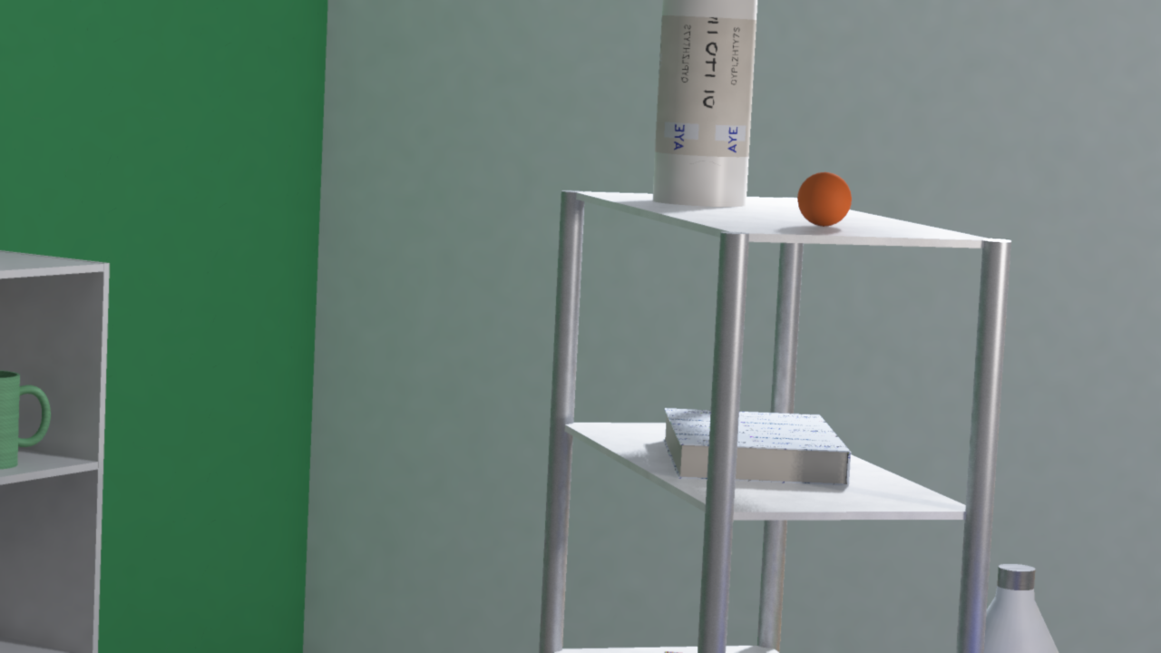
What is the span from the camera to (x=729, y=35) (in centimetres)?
211.7

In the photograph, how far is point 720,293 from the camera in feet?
6.06

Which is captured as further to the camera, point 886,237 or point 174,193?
point 174,193

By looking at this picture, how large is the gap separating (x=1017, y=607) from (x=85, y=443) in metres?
1.31

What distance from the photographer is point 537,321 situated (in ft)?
17.93

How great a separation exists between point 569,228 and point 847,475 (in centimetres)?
36.6

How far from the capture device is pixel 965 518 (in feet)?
6.31

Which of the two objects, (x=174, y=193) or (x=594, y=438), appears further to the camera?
(x=174, y=193)

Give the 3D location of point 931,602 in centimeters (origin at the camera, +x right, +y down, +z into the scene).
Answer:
(66.3, 52.1, 502.6)

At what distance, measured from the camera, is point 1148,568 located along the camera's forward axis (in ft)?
15.72

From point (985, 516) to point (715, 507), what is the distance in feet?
0.67

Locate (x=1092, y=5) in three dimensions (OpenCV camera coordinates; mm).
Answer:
(918, -575, 4778)

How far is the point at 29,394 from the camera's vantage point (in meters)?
3.13

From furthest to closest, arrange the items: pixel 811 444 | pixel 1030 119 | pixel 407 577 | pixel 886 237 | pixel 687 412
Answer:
pixel 407 577
pixel 1030 119
pixel 687 412
pixel 811 444
pixel 886 237

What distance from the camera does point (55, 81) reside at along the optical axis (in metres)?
5.03

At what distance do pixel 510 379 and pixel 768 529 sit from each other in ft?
10.51

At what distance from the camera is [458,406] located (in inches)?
219.86
